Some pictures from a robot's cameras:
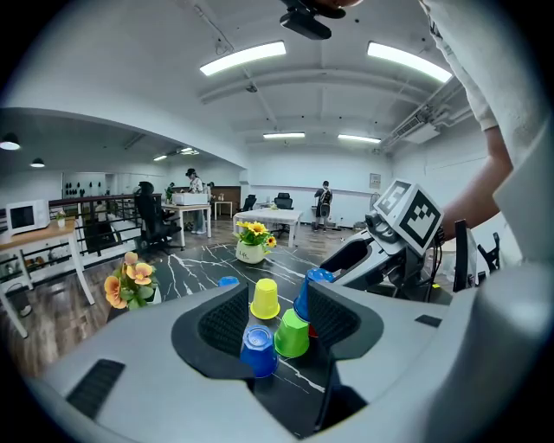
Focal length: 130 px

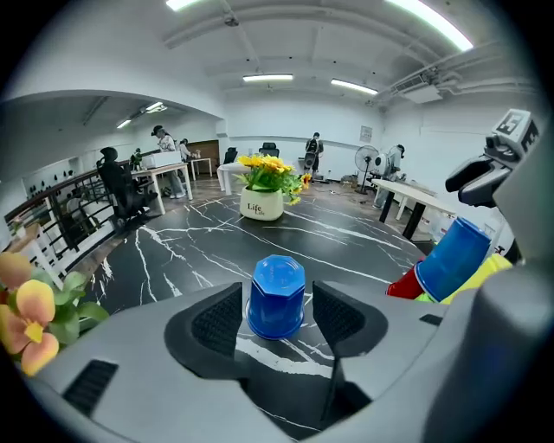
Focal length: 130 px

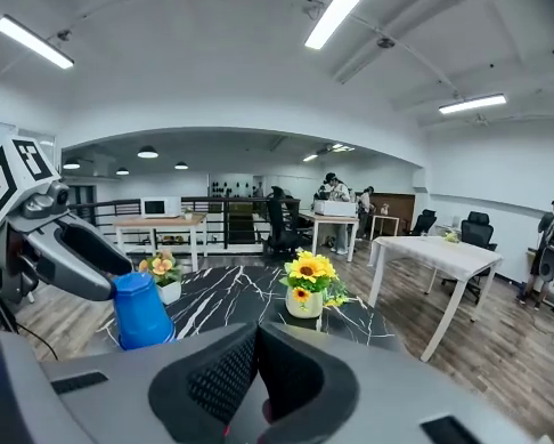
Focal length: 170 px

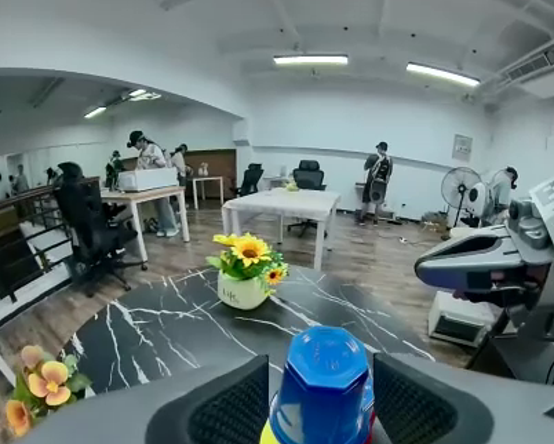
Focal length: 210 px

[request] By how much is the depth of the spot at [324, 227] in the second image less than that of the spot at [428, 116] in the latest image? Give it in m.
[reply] 3.32 metres
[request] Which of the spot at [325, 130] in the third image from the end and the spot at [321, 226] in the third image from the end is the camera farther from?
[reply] the spot at [325, 130] in the third image from the end
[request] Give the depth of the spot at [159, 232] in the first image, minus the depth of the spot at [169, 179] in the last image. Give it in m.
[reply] -1.29 metres
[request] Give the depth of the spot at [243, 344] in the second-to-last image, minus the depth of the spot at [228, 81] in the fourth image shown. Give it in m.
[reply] -4.00 metres
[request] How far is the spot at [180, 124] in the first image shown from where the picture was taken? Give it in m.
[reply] 2.10 metres
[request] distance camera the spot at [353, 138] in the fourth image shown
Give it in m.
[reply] 4.34 metres
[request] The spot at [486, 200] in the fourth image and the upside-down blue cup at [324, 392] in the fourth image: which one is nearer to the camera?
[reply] the upside-down blue cup at [324, 392] in the fourth image
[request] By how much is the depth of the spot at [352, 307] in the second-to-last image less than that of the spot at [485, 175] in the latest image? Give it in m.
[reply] 2.87 metres
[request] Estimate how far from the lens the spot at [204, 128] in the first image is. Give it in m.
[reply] 2.77 metres
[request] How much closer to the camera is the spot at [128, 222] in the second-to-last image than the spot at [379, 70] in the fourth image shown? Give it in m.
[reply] 2.02 metres
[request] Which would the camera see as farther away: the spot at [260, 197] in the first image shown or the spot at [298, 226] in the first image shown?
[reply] the spot at [260, 197] in the first image shown
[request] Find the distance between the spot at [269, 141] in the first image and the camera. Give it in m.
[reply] 4.67 metres
